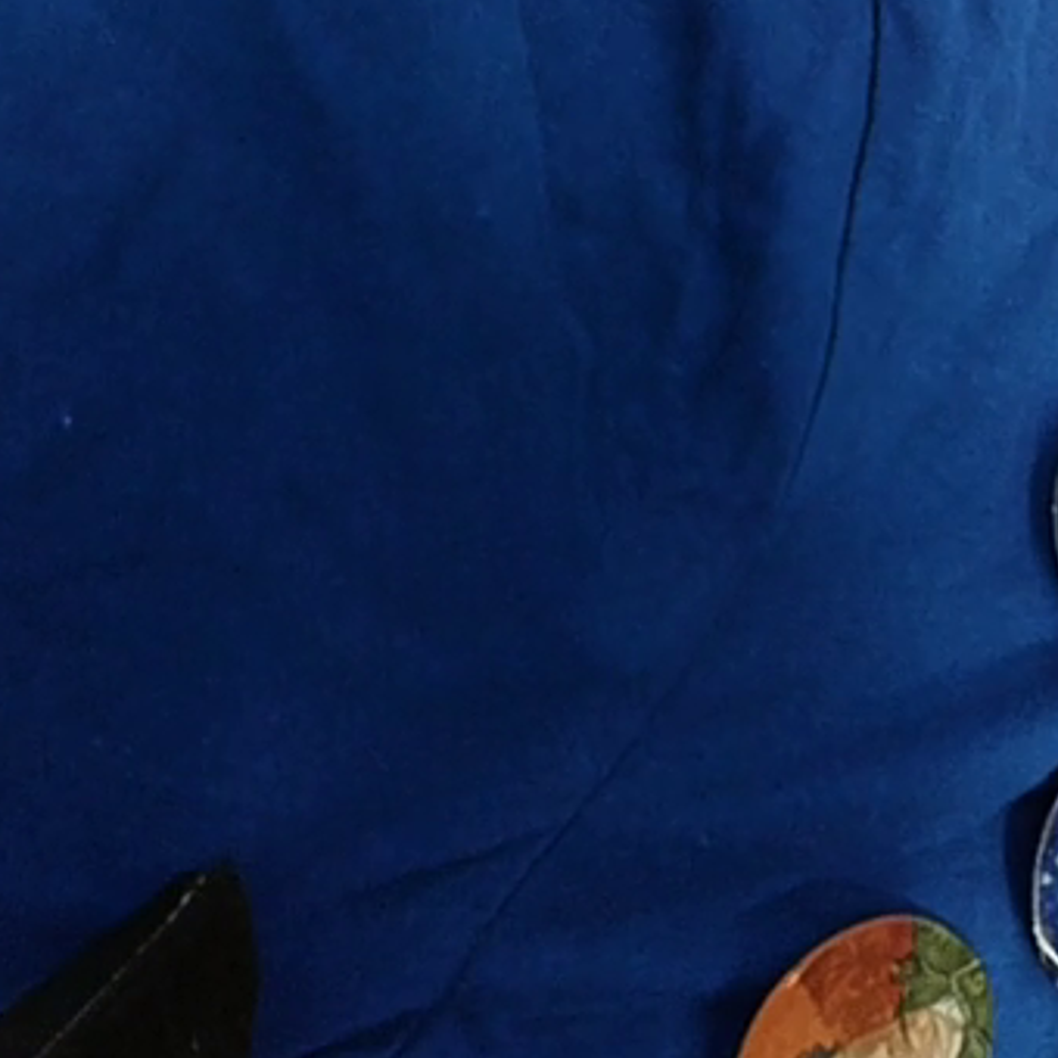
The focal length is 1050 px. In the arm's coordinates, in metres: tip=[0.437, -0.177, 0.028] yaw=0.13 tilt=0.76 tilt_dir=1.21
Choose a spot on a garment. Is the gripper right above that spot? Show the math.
Garment: at (396, 309)
Where the gripper would land: (613, 897)
Error right in the image ≈ -0.025 m
Error up in the image ≈ 0.066 m
Image right, in the arm's axes = (cos(yaw), sin(yaw)) = (cos(0.13), sin(0.13)) = (0.992, 0.130)
Image up, in the arm's axes = (-sin(yaw), cos(yaw)) = (-0.130, 0.992)
Move = error right * image right + error up * image up = -0.025 * (0.992, 0.130) + 0.066 * (-0.130, 0.992) = (-0.033, 0.062) m
Target = tip + move = (0.437, -0.177) + (-0.033, 0.062) = (0.404, -0.115) m
Distance to move = sqrt((-0.033)^2 + 0.062^2) = 0.070 m
Lined up (within 0.02 m)? 0.070 >= 0.02, so no
